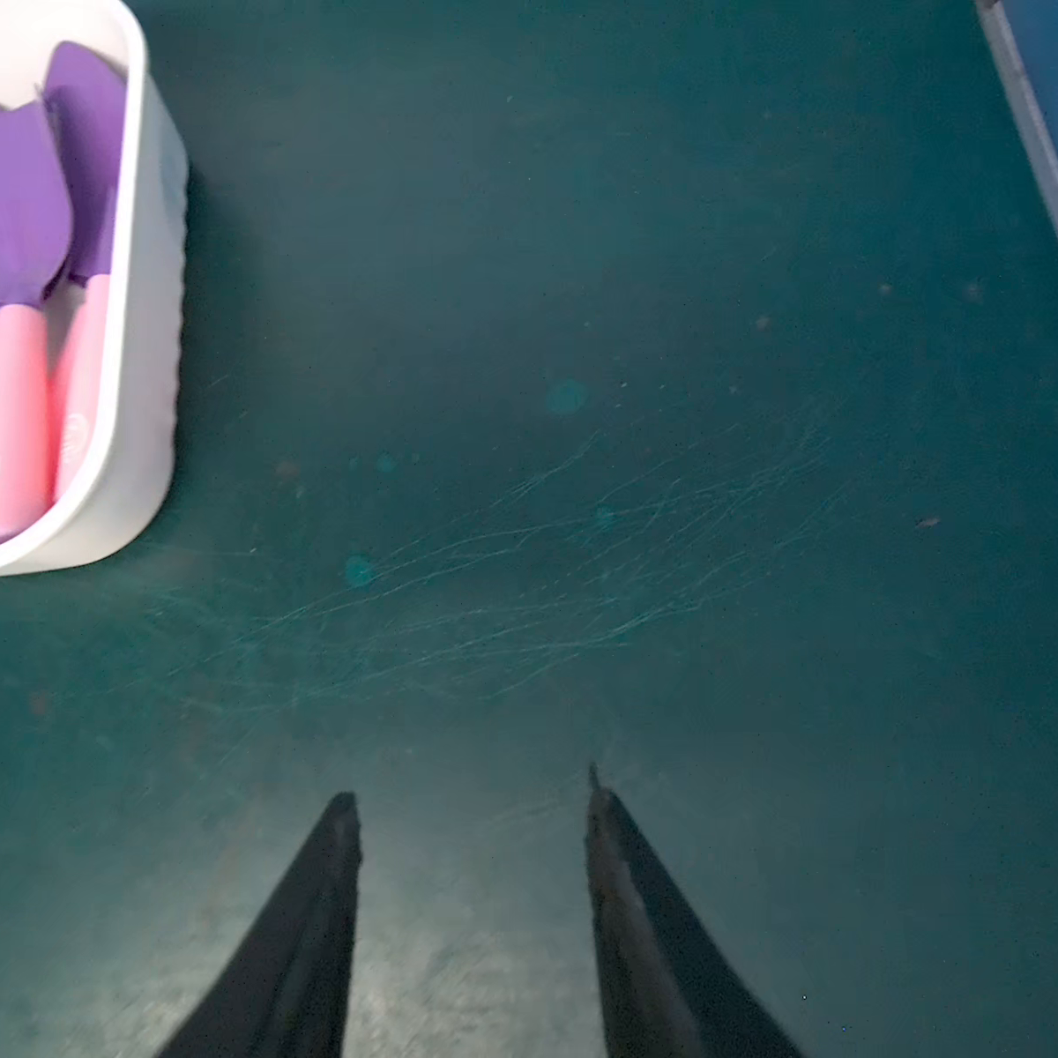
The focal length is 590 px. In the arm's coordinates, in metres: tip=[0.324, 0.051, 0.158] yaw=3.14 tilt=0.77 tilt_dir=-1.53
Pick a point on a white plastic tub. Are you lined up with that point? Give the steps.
White plastic tub: pixel (156, 276)
Spot straight below the gripper: (479, 759)
Gap right in the image ≈ -0.138 m
Gap up in the image ≈ 0.182 m
Image right, in the arm's axes = (cos(yaw), sin(yaw)) = (cos(3.14), sin(3.14)) = (-1.000, 0.002)
Image up, in the arm's axes = (-sin(yaw), cos(yaw)) = (-0.002, -1.000)
Move = gap right × image right + gap up × image up = -0.138 × (-1.000, 0.002) + 0.182 × (-0.002, -1.000) = (0.138, -0.182) m
New position = tip + move = (0.324, 0.051) + (0.138, -0.182) = (0.462, -0.131) m
Length of the move = √(0.138² + (-0.182)²) = 0.228 m
Lined up (within 0.02 m)? 0.228 ≥ 0.02, so no
